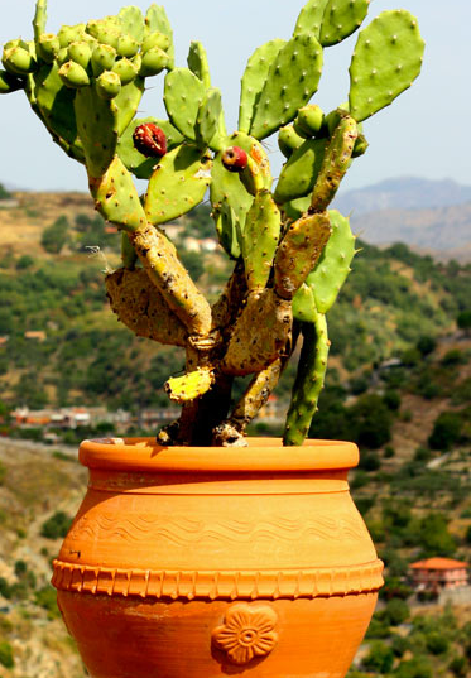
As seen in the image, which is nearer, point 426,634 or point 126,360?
point 426,634

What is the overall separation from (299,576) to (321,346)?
665 mm

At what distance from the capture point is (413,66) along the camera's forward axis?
137 inches

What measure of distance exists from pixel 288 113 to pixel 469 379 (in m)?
63.1

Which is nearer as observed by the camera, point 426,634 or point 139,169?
point 139,169

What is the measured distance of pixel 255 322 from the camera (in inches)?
129

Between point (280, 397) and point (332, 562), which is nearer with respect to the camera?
point (332, 562)

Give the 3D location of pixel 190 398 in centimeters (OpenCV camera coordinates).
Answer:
(-10, 13, 334)

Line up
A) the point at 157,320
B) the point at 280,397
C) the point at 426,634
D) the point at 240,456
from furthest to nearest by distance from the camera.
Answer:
the point at 280,397 → the point at 426,634 → the point at 157,320 → the point at 240,456

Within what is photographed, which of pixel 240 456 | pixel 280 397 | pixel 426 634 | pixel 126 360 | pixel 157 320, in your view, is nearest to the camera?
pixel 240 456

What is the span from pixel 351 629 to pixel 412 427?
6169 cm

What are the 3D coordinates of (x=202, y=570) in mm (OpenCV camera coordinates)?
(-67, 473, 3013)

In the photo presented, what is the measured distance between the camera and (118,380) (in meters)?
72.0

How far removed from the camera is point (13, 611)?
146ft

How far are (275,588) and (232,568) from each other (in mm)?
97

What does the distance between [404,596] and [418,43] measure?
152 ft

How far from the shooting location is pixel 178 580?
3000 mm

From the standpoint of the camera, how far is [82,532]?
3235 millimetres

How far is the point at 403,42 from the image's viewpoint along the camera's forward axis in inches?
137

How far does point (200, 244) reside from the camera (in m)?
74.0

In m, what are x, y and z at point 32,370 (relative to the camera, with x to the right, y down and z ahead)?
(-10.48, 1.63, 75.76)

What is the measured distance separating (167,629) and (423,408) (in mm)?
63002

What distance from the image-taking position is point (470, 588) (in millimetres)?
48575
